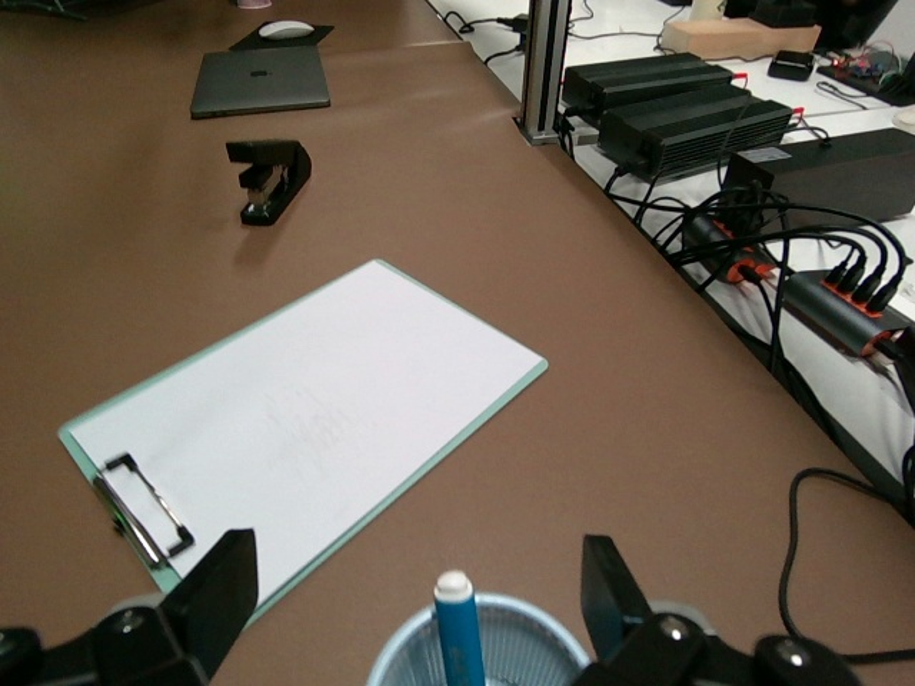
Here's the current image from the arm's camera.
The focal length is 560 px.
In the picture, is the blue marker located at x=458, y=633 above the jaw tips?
No.
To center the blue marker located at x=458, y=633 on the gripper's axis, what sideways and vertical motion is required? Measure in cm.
Move 1.0 centimetres right and 5.3 centimetres down.
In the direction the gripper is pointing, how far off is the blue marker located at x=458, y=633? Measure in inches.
About 1.4 inches.
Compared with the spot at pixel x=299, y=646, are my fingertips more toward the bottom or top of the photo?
The fingertips are closer to the top edge than the spot at pixel x=299, y=646.
